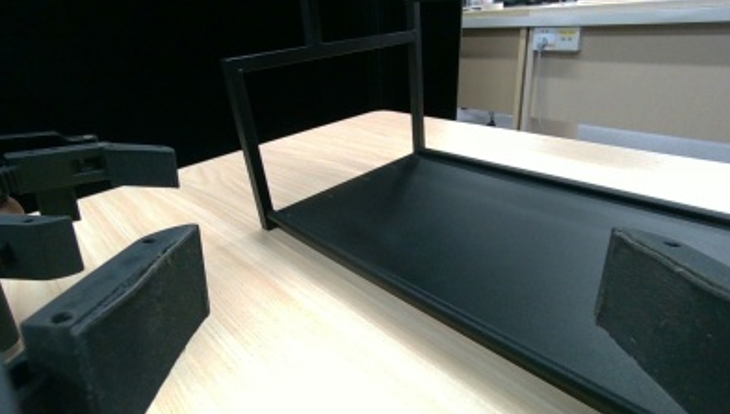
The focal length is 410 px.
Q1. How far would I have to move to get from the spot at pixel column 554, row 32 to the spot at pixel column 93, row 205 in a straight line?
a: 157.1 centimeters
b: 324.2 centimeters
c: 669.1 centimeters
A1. a

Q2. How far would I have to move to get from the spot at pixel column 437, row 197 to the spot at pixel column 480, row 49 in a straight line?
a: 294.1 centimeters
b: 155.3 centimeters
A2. b

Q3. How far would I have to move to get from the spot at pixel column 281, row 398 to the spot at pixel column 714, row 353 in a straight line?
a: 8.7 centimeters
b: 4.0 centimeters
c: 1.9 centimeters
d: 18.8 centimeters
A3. d

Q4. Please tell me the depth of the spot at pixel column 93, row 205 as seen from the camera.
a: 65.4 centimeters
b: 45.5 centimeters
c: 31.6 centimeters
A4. b

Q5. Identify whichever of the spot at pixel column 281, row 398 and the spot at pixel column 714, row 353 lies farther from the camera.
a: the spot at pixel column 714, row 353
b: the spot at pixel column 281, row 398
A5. b

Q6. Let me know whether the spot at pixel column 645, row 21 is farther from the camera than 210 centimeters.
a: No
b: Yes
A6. a

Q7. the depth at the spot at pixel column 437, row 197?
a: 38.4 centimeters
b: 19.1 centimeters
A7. a

